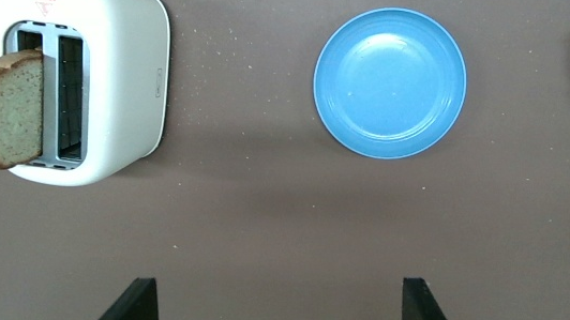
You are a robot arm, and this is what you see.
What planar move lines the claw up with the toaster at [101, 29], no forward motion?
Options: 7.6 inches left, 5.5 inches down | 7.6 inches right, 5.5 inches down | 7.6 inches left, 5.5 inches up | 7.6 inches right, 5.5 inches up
7.6 inches left, 5.5 inches up
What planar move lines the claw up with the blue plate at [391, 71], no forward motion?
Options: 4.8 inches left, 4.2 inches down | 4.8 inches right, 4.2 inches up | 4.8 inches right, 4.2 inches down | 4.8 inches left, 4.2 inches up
4.8 inches right, 4.2 inches up
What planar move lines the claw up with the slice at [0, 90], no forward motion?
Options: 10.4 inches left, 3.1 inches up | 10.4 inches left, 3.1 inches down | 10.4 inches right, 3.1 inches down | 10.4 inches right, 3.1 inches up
10.4 inches left, 3.1 inches up
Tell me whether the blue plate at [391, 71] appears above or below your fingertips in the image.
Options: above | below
above
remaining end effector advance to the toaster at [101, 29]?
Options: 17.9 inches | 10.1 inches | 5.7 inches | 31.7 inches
10.1 inches
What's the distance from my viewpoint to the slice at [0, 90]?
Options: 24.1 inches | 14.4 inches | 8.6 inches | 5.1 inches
14.4 inches
